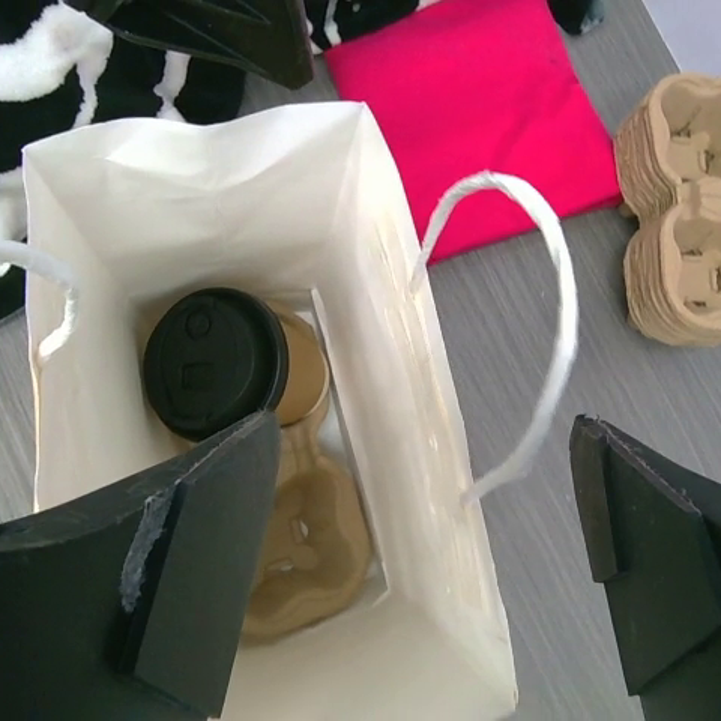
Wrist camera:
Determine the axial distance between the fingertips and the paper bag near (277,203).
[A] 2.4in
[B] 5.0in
B

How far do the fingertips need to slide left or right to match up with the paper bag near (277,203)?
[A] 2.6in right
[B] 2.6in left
B

